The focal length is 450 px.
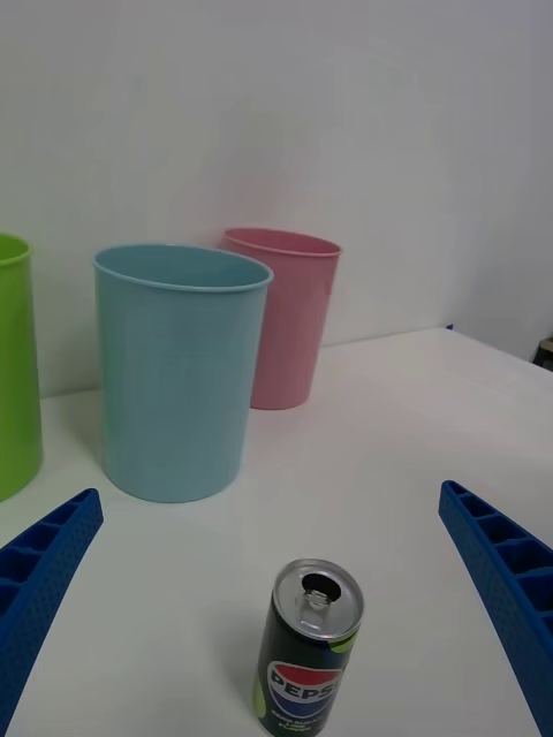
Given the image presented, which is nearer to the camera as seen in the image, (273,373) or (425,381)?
(273,373)

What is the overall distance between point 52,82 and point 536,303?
4.321ft

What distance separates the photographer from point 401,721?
0.294 meters

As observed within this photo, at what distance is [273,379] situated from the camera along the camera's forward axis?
0.615 m

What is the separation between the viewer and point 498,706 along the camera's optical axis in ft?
1.016

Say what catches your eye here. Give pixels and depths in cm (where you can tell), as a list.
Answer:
- pink bin (287, 313): 57.6 cm
- light blue bin (177, 370): 38.4 cm
- small aluminum can (309, 660): 24.1 cm
- lime green bin (13, 370)

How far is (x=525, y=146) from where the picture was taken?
958mm

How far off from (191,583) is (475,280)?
0.972 metres

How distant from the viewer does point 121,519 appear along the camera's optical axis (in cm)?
42.0

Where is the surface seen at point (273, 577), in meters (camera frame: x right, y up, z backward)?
(-0.001, -0.176, -0.385)

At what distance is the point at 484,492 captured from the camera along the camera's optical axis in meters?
0.529

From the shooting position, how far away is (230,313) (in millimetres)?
377

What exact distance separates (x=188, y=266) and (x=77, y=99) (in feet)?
0.676

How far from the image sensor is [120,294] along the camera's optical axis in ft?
1.181

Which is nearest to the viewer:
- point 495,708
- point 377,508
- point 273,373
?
point 495,708

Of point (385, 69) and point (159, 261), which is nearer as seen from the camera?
point (159, 261)

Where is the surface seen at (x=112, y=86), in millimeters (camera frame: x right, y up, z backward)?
(-175, 307, -484)

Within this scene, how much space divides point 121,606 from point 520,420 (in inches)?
24.84
